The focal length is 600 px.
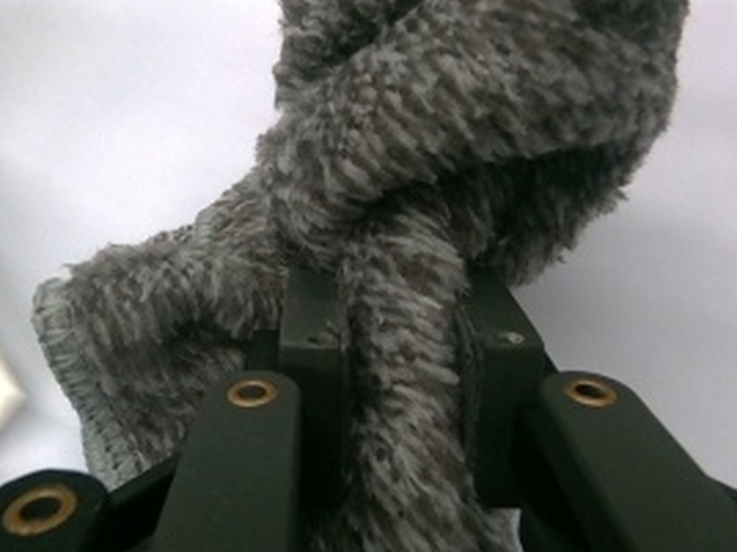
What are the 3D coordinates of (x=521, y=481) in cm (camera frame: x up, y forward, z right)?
(-2.6, 7.6, 1.9)

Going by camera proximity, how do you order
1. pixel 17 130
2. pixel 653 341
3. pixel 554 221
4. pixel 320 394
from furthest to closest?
pixel 17 130 → pixel 653 341 → pixel 554 221 → pixel 320 394

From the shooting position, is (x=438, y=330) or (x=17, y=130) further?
(x=17, y=130)

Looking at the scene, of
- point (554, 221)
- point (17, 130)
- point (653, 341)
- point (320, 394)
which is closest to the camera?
point (320, 394)

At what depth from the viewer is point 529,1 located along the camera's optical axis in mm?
73

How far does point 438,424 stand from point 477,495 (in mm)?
11

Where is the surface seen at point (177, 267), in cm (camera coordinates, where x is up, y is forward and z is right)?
(0.1, 9.4, -3.0)

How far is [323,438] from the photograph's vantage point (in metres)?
0.075

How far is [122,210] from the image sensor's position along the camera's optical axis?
0.564 ft

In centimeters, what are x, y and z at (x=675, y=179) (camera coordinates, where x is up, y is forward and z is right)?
(2.3, 14.6, 7.3)

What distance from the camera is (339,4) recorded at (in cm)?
8.2

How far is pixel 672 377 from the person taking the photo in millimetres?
131

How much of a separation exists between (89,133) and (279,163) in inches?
5.09

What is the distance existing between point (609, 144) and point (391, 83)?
0.110 ft

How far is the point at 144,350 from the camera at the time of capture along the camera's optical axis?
92mm

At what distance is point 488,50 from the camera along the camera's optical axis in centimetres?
7.5

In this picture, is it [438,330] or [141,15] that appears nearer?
[438,330]

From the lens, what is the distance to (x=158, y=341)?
0.092 meters

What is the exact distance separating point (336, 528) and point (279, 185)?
0.159 ft

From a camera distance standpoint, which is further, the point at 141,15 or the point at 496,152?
the point at 141,15

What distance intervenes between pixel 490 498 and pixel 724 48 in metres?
0.140

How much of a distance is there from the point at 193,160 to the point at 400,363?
119 millimetres

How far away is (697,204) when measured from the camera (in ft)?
0.471
